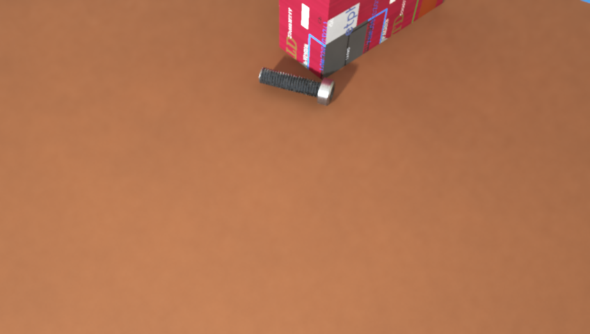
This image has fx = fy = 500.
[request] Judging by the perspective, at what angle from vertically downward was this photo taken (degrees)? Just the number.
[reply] 36
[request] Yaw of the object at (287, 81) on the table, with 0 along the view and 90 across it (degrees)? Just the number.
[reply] 72
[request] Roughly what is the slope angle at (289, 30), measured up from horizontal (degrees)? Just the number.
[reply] 90
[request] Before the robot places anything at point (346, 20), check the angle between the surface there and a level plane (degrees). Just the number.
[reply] 90
